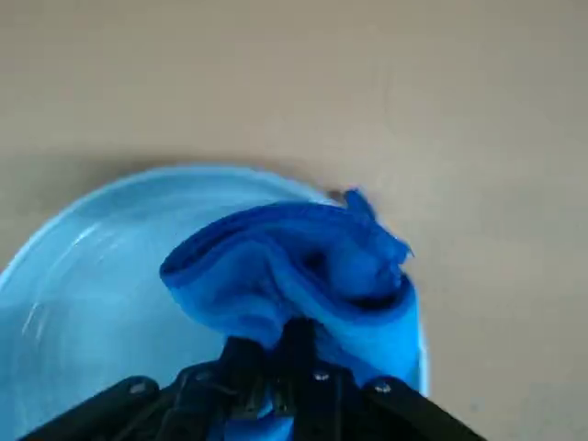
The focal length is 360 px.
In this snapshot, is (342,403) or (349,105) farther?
(349,105)

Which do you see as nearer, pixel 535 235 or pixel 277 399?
pixel 277 399

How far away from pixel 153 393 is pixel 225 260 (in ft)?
0.18

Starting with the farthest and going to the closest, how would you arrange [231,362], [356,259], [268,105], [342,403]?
[268,105]
[356,259]
[231,362]
[342,403]

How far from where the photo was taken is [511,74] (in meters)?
0.18

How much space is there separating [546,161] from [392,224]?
3.44 inches

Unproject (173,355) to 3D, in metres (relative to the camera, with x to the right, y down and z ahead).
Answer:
(-0.061, 0.064, 0.173)

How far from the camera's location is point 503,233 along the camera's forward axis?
185mm

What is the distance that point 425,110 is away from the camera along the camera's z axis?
6.93 inches

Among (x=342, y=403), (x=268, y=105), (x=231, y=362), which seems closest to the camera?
(x=342, y=403)

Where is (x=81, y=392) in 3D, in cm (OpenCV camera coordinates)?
(-10.5, 8.2, 17.1)

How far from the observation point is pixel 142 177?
147 millimetres

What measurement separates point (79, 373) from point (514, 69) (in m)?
0.26

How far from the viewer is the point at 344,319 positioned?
137 millimetres

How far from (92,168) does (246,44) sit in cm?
9.4

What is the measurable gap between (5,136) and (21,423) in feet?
0.43

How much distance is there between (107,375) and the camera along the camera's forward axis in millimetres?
172

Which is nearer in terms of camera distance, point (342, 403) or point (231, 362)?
point (342, 403)

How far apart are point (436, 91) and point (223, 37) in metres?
0.11

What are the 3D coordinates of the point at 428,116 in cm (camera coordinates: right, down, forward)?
(6.6, -5.4, 17.6)

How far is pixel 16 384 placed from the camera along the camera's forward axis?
159 millimetres

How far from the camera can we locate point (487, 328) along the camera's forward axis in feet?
0.62

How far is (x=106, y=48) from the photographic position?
0.16 m
